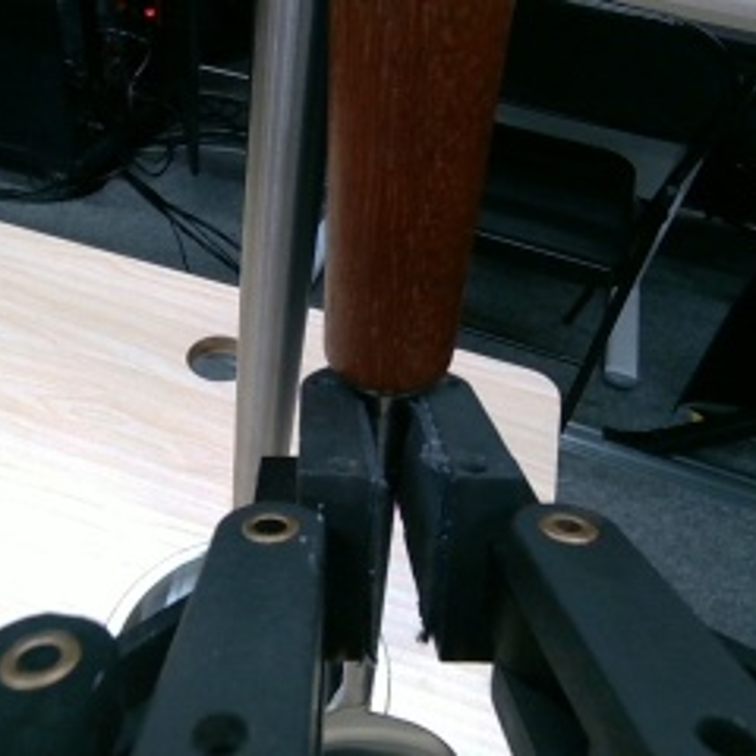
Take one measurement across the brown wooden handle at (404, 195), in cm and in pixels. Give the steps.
Physical span ≈ 1.8 cm
Edge pixels: (329, 193), (477, 197)
Apparent span = sqrt((477 - 329)^2 + (197 - 193)^2) = 148 px
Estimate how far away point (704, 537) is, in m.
1.265
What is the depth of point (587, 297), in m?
1.683
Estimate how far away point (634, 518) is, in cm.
127.9
